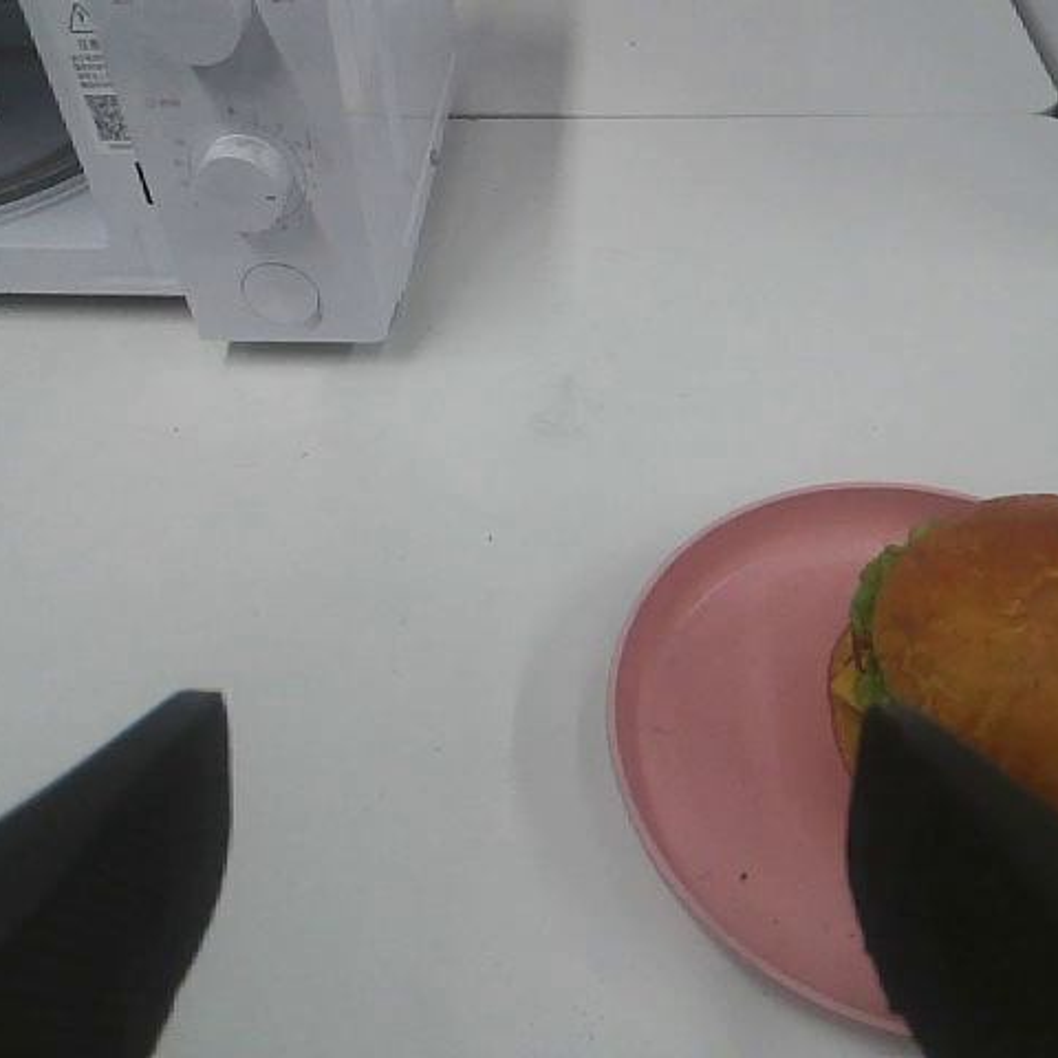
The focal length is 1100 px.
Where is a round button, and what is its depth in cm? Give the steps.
Location: (278, 292)
Edge pixels: (243, 293), (318, 293)
Span in pixels = 318 - 243 = 75 px
Real span ≈ 3.4 cm
Distance = focal length · real span / span in pixels = 1100 · 3.4 / 75 = 49.9 cm
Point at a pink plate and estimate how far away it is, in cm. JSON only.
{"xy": [735, 783], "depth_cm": 38.0}
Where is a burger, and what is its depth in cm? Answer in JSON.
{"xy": [1039, 622], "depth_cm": 31.2}
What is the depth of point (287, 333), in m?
0.520
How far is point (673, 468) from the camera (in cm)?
48.4
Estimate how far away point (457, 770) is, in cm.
39.3
